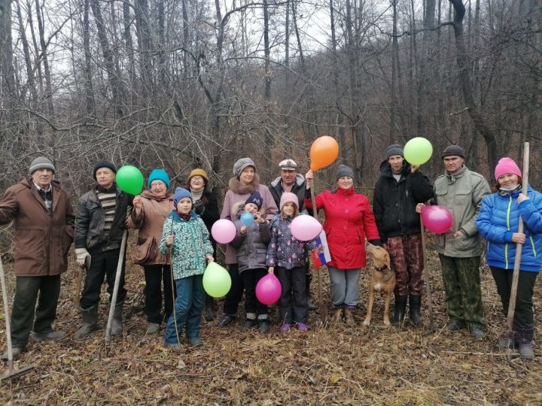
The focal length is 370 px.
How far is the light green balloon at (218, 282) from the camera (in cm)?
374.4
